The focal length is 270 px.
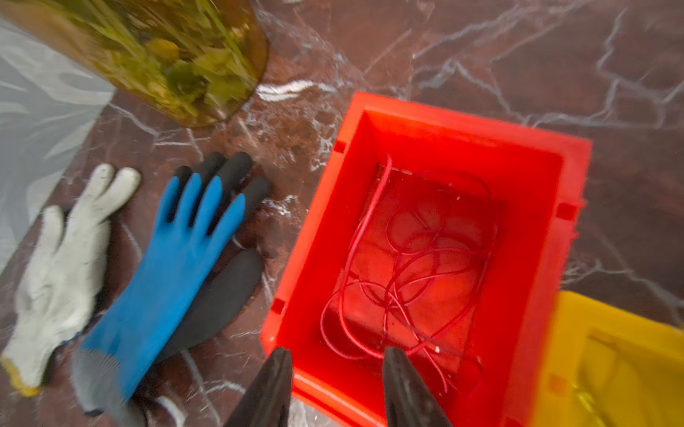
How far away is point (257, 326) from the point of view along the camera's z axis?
0.734ft

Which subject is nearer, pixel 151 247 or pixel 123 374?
pixel 123 374

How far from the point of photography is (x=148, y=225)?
0.27m

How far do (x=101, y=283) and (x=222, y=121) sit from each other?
19.3 cm

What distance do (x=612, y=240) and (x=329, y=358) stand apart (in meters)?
0.20

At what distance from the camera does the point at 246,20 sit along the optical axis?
0.25m

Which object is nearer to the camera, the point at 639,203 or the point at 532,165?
the point at 532,165

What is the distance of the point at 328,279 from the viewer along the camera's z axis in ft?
0.63

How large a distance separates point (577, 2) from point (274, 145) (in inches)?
11.00

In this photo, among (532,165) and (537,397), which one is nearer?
(537,397)

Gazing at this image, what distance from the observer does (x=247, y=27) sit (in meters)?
0.26

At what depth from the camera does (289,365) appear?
91 mm

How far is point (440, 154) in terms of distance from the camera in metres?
0.17

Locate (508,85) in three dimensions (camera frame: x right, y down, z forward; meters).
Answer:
(0.136, -0.098, 0.217)

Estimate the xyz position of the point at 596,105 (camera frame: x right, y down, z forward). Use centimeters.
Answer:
(18.8, -7.5, 19.9)

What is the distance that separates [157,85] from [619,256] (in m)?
0.38

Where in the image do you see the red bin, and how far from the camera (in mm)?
(478, 128), 138 mm

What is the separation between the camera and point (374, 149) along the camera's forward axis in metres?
0.20
